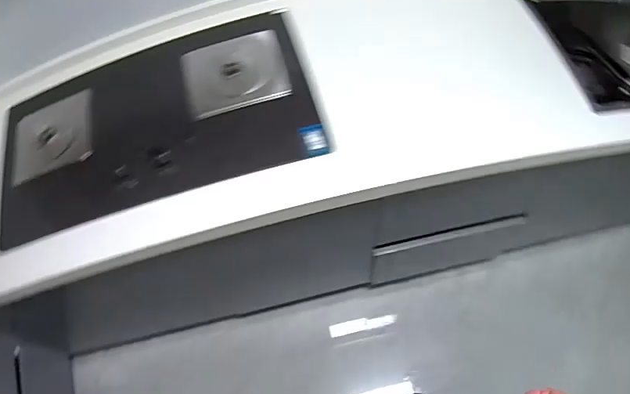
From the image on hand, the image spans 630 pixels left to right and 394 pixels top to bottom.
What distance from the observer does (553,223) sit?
1448 mm

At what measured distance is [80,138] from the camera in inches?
39.37

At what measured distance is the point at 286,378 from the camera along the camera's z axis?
4.699 feet

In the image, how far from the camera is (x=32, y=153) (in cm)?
96.7

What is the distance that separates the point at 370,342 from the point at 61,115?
1.116 m

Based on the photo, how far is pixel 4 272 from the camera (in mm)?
857

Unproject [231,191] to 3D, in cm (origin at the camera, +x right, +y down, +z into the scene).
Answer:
(-15.8, -1.2, 90.8)

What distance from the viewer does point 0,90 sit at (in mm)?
1079

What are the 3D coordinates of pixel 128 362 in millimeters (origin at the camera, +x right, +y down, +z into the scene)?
(-660, 568, 1537)

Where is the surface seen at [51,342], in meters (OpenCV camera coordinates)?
(-0.905, 0.465, 1.413)

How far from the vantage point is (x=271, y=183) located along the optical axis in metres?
0.919

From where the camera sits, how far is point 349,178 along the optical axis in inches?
36.61

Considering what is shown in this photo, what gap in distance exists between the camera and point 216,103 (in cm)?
98.1

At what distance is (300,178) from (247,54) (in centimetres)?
32.6
